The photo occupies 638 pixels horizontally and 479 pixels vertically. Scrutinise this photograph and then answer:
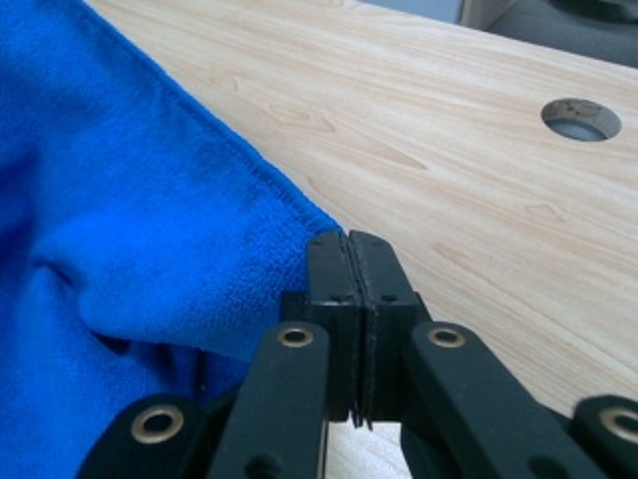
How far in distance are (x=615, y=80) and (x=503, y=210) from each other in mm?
172

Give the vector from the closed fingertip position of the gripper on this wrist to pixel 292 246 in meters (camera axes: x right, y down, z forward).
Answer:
(-0.014, -0.004, 0.016)

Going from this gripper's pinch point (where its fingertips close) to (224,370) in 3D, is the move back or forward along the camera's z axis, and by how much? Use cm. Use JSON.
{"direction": "forward", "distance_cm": 8.2}

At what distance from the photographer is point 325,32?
0.406 metres

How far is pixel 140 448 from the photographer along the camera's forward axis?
2.02 inches

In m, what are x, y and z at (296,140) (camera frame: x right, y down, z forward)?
(-0.016, -0.070, 0.306)

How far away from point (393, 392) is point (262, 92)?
0.311 m

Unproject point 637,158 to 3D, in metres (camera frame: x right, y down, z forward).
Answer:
(0.199, -0.051, 0.276)

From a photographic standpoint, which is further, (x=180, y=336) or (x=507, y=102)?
(x=507, y=102)

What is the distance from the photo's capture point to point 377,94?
1.103 feet

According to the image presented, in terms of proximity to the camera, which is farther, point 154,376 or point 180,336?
point 154,376

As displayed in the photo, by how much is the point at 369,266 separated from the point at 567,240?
19.2 centimetres

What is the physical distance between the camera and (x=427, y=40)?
0.385m

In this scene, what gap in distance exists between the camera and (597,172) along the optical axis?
0.883 ft

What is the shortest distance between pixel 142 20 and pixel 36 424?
41.0 cm

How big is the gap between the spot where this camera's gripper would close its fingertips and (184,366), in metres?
0.124

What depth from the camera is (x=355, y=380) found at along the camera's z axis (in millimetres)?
82

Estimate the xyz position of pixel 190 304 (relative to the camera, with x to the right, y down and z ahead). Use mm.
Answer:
(-45, 23, 150)

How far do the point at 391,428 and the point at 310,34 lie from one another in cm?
35.2

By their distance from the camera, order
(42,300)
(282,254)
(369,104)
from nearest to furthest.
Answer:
1. (282,254)
2. (42,300)
3. (369,104)

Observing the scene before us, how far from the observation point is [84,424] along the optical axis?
0.614 feet

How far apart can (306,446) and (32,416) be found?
202 millimetres

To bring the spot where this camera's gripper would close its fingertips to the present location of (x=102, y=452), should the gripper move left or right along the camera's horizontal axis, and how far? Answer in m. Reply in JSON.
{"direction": "left", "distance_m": 0.031}

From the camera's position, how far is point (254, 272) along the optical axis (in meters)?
0.136

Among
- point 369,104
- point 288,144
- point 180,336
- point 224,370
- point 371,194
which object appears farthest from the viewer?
point 369,104

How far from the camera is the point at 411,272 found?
0.756 feet
